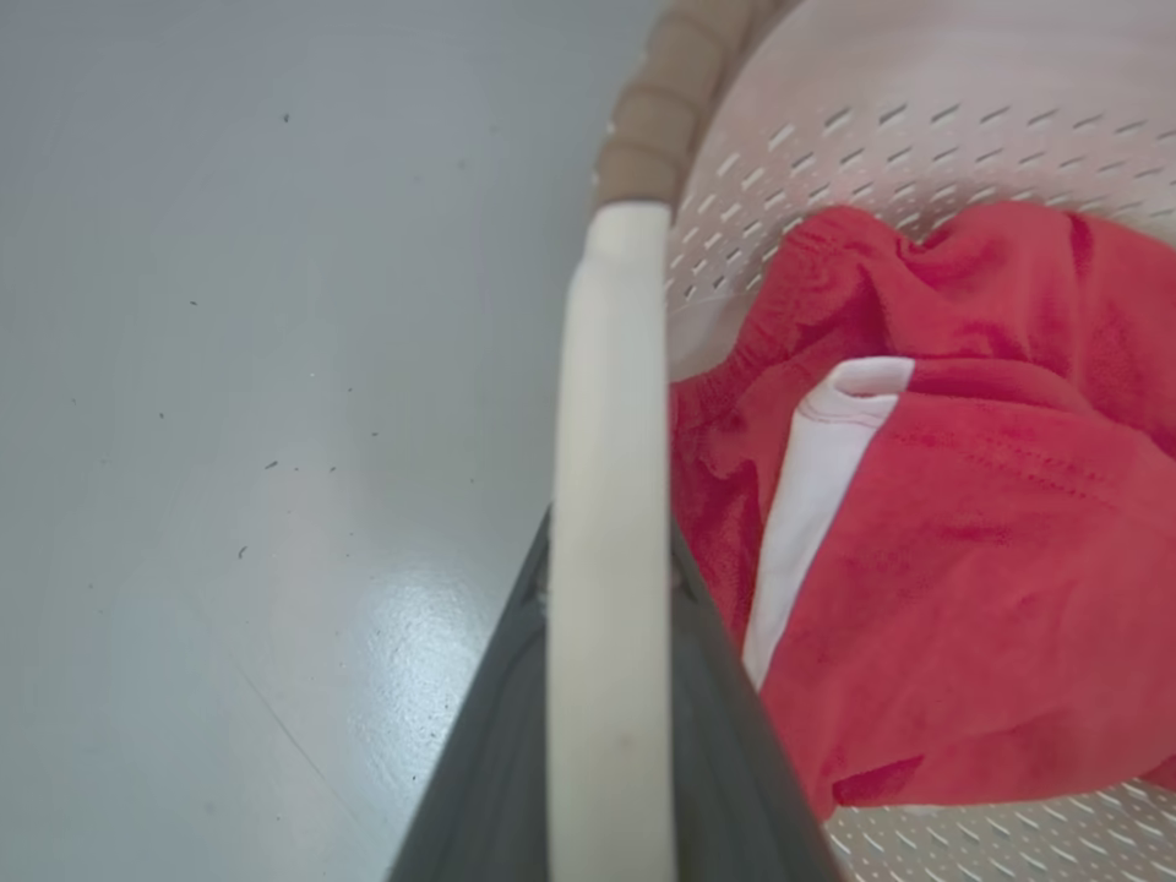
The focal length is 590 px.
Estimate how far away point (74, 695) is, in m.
0.197
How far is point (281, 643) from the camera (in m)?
0.205
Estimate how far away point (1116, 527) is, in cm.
13.2
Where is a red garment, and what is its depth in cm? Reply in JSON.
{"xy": [1054, 573], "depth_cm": 13.4}
